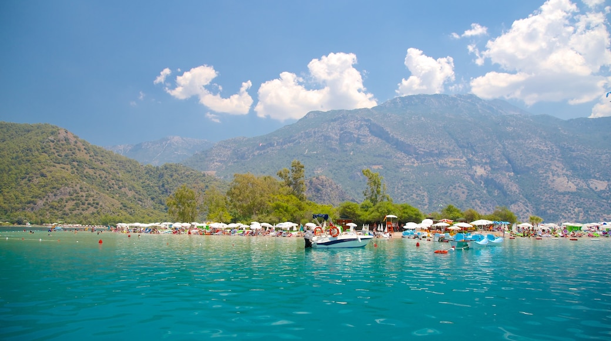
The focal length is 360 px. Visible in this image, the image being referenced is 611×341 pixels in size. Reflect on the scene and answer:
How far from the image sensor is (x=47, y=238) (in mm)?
53281

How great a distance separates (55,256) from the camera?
27.6 m

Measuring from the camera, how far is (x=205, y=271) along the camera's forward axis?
66.5 feet

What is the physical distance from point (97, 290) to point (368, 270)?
14061 mm

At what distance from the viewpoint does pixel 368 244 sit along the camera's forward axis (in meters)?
47.3

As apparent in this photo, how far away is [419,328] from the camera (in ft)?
30.6

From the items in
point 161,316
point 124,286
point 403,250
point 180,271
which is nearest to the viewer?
point 161,316

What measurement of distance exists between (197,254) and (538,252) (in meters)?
31.3

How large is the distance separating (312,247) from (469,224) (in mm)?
38393

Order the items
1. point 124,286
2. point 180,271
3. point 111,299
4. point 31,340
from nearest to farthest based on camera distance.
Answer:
point 31,340, point 111,299, point 124,286, point 180,271

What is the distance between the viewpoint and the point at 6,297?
499 inches

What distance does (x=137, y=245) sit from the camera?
1655 inches

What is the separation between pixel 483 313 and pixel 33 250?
36.1m

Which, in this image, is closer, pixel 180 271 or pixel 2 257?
pixel 180 271

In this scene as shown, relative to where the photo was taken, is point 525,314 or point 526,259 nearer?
point 525,314

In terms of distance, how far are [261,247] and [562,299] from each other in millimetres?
32426

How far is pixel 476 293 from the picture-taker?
46.7ft

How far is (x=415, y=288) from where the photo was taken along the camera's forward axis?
1519cm

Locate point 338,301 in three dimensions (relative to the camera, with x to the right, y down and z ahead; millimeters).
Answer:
(1128, 4522, 12625)

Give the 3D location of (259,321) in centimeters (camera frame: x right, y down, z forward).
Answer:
(-126, 410, 994)

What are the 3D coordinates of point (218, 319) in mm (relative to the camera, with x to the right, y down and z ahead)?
(-2417, 4125, 10109)

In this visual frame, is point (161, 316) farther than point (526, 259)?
No

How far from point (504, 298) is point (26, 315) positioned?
50.8 feet
